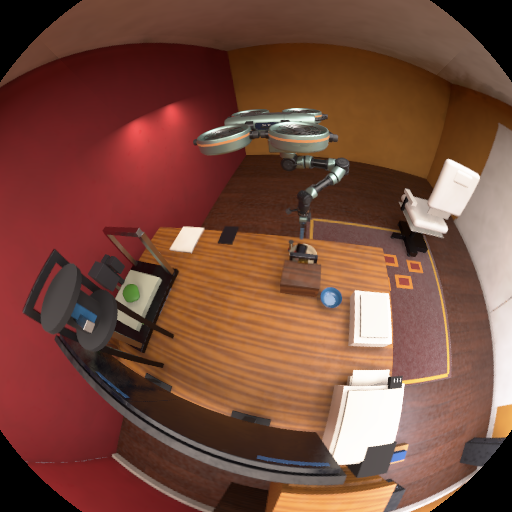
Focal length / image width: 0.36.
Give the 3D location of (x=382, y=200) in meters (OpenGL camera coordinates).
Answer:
(2.223, 0.975, -2.656)

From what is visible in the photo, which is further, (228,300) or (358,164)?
(358,164)

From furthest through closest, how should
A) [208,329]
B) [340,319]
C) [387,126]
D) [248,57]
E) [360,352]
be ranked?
[387,126] → [248,57] → [208,329] → [340,319] → [360,352]

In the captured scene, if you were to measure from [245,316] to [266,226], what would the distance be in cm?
171.6

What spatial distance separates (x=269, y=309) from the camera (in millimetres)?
1042

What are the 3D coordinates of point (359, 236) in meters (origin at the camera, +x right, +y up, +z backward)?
(1.381, 0.260, -2.219)

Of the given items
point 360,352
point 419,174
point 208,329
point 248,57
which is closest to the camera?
point 360,352

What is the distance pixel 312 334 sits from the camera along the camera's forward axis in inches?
36.14

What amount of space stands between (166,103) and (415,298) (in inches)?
143.19

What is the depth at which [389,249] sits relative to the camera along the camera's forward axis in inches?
79.87

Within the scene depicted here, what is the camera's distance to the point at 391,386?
1.733ft

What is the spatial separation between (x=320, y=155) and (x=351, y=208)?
6.434 feet

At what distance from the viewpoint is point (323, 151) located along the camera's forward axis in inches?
142.95

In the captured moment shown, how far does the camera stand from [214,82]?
6.975 feet

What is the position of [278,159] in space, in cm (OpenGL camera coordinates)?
(51.2, 219.5, -383.6)

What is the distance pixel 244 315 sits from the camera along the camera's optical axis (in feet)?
3.405

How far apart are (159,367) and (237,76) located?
4.696 m

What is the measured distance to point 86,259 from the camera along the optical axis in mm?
1028

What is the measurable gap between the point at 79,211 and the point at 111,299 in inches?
42.00

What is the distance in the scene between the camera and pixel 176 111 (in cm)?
163.5

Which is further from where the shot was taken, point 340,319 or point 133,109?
point 133,109

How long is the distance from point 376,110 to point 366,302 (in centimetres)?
404.9

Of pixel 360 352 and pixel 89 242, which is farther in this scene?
pixel 89 242
